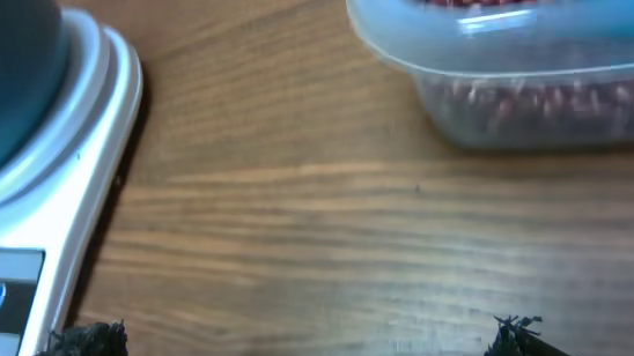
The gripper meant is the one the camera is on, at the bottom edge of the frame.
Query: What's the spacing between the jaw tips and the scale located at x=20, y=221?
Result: Something like 18 centimetres.
